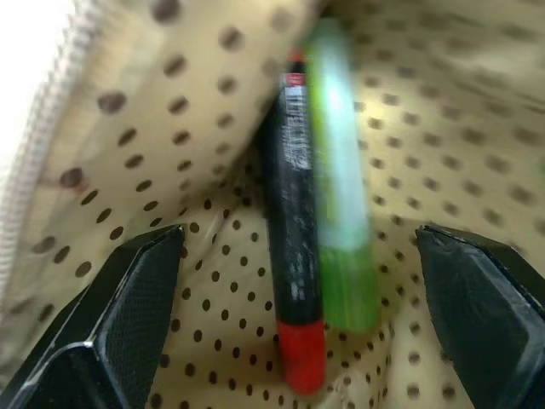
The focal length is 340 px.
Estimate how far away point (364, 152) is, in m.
0.12
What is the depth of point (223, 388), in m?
0.11
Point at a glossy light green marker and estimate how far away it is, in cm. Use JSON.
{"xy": [349, 279], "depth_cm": 12.5}
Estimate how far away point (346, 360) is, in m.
0.14
